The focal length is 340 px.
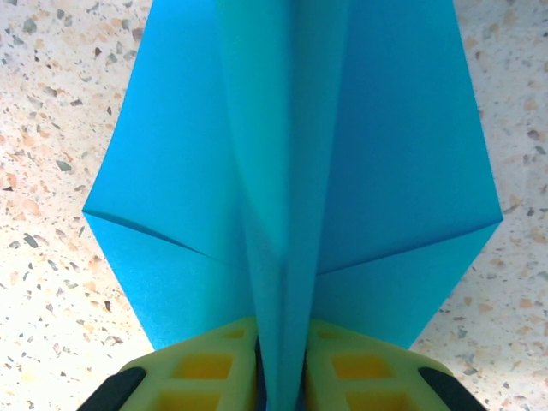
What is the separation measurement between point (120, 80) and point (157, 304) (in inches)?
2.35

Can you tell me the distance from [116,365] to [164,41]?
9.6 cm

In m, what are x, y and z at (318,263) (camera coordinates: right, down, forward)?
(0.010, 0.013, 0.082)

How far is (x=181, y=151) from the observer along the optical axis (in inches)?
3.28

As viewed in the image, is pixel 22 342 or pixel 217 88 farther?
pixel 22 342

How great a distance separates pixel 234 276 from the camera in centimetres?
8.6

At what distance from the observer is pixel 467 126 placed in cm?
7.3

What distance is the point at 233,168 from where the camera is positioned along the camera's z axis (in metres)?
0.08

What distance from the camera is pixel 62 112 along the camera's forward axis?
0.287 ft

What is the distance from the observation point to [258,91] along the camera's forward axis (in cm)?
7.3

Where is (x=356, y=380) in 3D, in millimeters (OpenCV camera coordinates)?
(14, 30, 58)

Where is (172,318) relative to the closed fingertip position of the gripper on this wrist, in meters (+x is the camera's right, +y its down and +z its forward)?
(-0.030, -0.004, 0.000)

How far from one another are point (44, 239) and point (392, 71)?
10.4cm

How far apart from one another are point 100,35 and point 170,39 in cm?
1.9

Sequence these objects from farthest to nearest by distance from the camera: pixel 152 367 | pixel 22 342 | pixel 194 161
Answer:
pixel 22 342, pixel 194 161, pixel 152 367

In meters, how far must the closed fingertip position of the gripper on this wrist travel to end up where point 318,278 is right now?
0.02

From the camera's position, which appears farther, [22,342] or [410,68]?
[22,342]

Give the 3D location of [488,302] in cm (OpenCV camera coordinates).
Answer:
(5.4, 2.4, 8.3)

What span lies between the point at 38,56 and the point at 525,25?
0.373 feet

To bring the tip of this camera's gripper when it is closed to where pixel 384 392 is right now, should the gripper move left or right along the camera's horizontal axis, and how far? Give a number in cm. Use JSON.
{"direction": "right", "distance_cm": 1.7}

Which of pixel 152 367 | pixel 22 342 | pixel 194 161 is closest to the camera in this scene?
pixel 152 367

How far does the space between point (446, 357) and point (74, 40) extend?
0.413 ft

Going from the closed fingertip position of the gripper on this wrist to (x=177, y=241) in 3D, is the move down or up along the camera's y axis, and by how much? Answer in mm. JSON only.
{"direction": "up", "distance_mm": 26}

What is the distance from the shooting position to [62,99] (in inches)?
3.41

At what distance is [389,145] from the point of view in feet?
0.24

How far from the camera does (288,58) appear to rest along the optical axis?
0.07 m

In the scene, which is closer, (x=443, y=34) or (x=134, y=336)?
(x=443, y=34)
